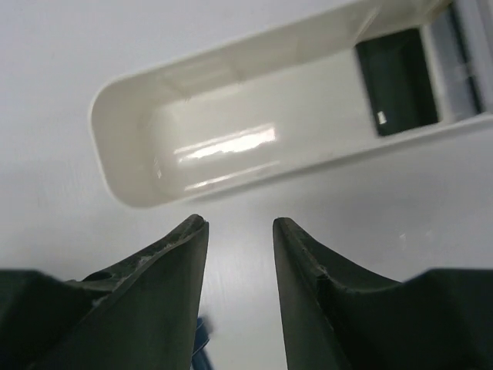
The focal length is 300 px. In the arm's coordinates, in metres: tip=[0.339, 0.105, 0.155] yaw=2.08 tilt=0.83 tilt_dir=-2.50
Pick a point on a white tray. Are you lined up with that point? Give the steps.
White tray: pixel (115, 154)
Going straight down, the gripper lands at: (265, 196)
Offset right in the picture ~ -0.136 m
Offset up in the picture ~ 0.039 m
Picture right, in the arm's axes = (cos(yaw), sin(yaw)) = (cos(2.08), sin(2.08)) = (-0.487, 0.873)
Picture up, in the arm's axes = (-sin(yaw), cos(yaw)) = (-0.873, -0.487)
Move = offset right * picture right + offset up * picture up = -0.136 * (-0.487, 0.873) + 0.039 * (-0.873, -0.487) = (0.032, -0.138) m
Goal = tip + move = (0.339, 0.105) + (0.032, -0.138) = (0.371, -0.033) m
Length of the move = sqrt(0.032**2 + (-0.138)**2) = 0.142 m
Lined up (within 0.02 m)? 0.142 >= 0.02, so no
